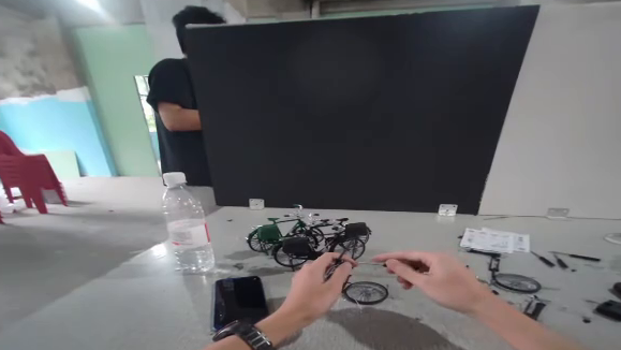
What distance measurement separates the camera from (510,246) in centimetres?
68.3

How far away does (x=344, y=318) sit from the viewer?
394 millimetres

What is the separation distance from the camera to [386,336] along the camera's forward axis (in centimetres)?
35.3

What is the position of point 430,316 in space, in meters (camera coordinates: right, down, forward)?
(0.166, 0.248, 0.402)

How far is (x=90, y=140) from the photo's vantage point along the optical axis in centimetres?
600.6

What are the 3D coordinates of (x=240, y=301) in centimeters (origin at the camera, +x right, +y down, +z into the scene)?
(-16.5, 38.5, 70.6)

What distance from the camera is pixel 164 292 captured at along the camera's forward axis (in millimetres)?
488

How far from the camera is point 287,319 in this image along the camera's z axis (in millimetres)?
318

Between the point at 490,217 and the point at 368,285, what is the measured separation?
61.7 centimetres

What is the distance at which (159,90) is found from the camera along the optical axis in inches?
54.08

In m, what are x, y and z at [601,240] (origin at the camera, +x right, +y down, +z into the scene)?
(0.663, 0.193, 0.739)

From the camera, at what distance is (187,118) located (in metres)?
1.327

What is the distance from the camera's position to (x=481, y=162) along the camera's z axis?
3.069ft

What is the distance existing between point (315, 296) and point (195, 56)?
0.929 m
